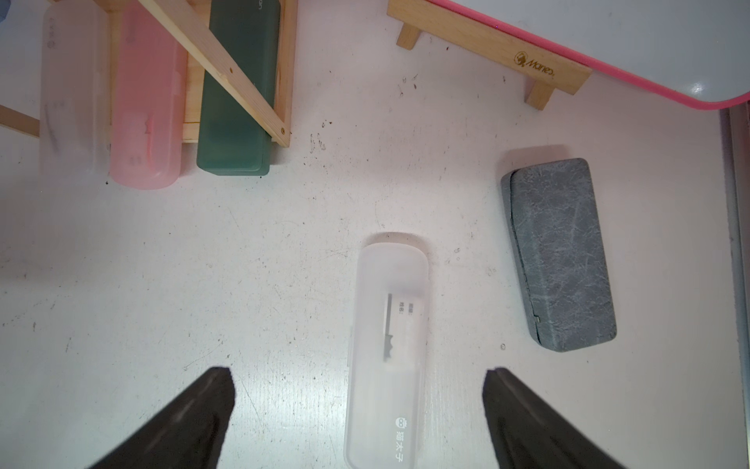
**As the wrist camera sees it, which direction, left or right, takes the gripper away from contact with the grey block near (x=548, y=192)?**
left

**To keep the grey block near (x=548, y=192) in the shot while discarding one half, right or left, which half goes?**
left

